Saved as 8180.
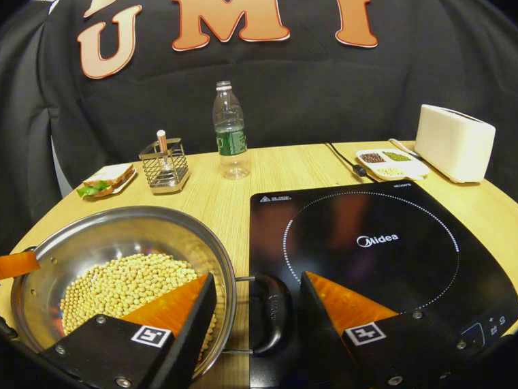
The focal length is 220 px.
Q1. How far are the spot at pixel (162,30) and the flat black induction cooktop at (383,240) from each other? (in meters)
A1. 0.791 m.

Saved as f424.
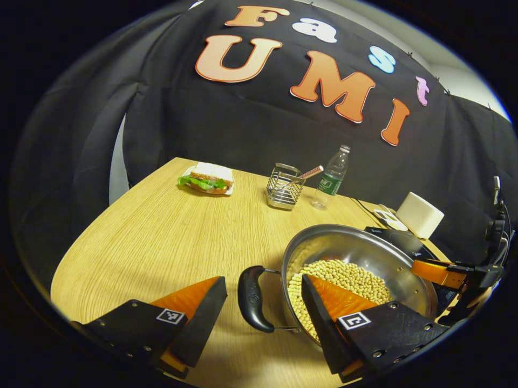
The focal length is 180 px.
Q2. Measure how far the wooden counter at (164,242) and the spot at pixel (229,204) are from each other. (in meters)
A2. 0.182 m.

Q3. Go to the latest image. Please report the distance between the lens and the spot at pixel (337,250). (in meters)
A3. 0.269 m.

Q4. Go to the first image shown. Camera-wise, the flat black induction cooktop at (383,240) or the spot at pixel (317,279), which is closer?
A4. The spot at pixel (317,279).

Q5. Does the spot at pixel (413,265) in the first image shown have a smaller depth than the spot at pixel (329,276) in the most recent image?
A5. Yes.

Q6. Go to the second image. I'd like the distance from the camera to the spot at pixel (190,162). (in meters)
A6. 0.564 m.

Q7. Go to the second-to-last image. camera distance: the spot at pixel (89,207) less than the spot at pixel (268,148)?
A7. Yes.

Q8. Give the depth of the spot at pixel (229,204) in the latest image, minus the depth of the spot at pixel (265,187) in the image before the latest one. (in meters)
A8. -0.060 m.

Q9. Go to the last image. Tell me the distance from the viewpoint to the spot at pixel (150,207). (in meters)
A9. 0.275 m.

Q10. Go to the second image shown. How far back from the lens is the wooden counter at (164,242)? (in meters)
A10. 0.214 m.

